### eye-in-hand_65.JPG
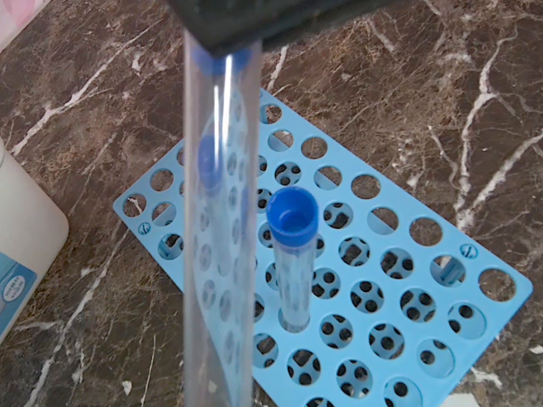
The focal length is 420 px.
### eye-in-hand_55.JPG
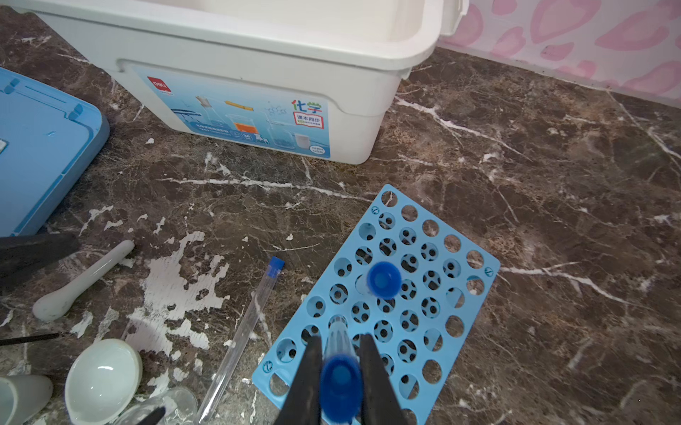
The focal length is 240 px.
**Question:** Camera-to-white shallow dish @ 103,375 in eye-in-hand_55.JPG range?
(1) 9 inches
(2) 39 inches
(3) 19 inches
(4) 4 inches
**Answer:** 1

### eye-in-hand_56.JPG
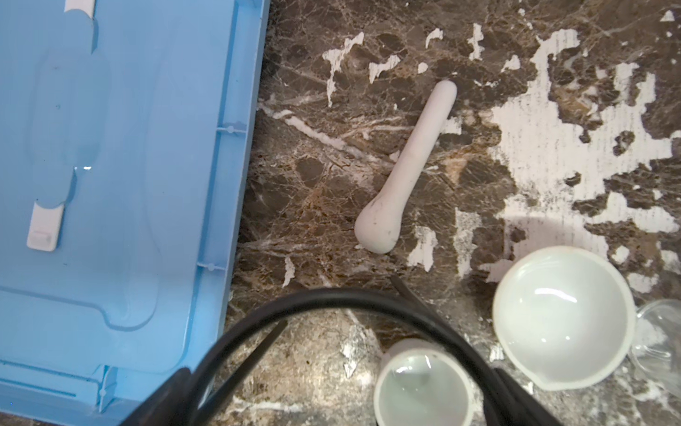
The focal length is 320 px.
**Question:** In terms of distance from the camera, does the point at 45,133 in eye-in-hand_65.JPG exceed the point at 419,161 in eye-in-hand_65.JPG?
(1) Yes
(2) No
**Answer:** 1

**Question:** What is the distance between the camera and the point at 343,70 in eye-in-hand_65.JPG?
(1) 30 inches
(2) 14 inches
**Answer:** 2

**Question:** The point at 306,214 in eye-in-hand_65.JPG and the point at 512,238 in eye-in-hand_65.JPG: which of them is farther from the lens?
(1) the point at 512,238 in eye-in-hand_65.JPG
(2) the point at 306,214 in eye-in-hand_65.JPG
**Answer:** 1

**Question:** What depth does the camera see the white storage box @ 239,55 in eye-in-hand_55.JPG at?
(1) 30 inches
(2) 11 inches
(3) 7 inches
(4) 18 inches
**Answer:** 3

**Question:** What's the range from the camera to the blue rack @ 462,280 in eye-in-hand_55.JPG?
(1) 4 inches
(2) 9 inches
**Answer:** 2

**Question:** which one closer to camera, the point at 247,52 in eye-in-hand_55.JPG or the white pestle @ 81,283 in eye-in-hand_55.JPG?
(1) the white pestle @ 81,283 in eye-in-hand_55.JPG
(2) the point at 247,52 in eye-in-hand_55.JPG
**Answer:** 2

